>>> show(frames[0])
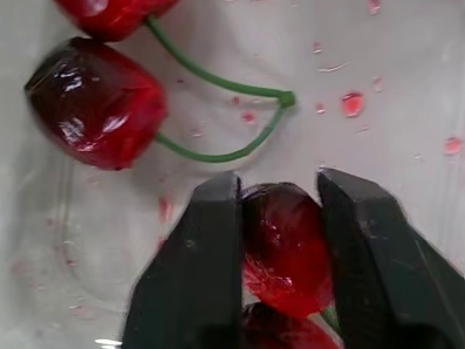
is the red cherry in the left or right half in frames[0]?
left
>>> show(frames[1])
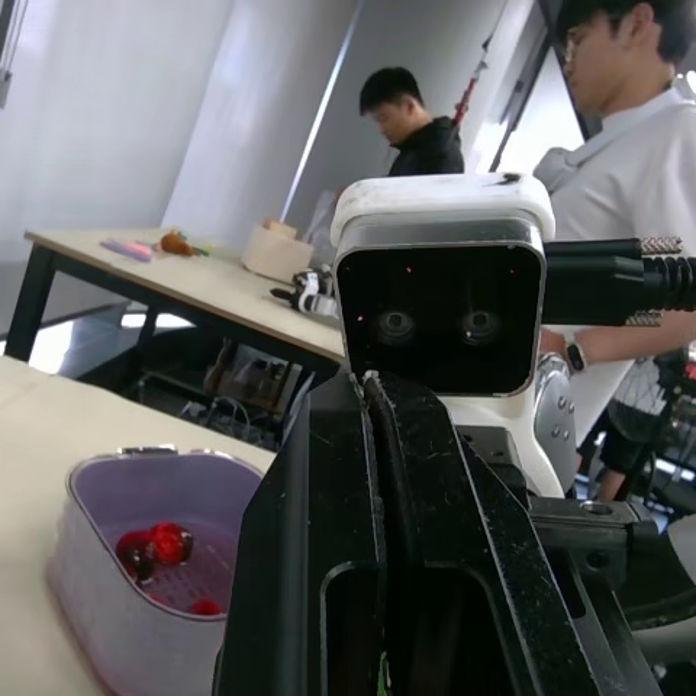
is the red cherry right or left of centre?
left
